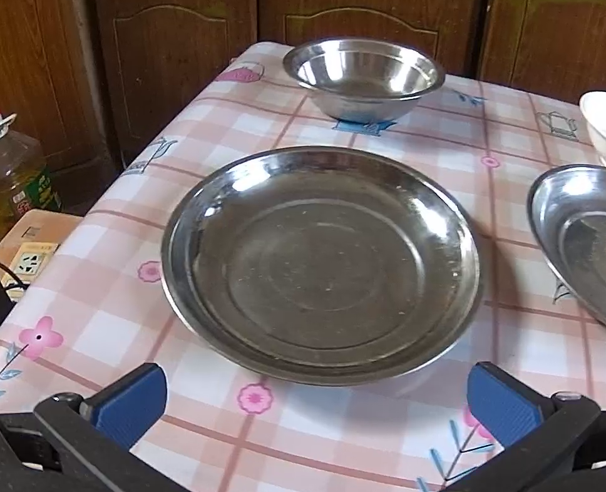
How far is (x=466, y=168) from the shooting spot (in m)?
0.410

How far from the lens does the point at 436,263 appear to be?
12.55 inches

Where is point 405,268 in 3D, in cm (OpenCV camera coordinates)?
(7.2, 1.5, 32.3)

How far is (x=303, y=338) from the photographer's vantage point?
279mm

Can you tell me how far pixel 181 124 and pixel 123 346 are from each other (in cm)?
26.0

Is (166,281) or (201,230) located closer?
(166,281)

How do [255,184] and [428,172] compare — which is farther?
[428,172]

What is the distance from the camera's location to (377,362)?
0.838ft

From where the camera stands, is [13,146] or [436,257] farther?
[13,146]

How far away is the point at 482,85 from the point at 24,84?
0.895 metres

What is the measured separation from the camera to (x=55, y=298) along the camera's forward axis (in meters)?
0.286

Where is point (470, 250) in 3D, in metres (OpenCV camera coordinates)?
(0.114, 0.003, 0.304)

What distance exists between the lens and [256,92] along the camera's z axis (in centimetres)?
50.8

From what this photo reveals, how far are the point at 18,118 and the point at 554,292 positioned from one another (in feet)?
3.441

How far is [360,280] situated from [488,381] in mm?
191

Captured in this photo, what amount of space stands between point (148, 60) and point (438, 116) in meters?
0.658

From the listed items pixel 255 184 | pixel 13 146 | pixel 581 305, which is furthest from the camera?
pixel 13 146

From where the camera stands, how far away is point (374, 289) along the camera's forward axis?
0.309m

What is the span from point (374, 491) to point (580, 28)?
0.730m

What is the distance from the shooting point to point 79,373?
24.8 centimetres

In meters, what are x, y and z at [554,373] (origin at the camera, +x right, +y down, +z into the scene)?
(0.158, 0.079, 0.256)

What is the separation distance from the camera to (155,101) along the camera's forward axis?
938 millimetres

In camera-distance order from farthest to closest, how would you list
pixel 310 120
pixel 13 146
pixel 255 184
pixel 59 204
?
pixel 59 204 > pixel 13 146 > pixel 310 120 > pixel 255 184
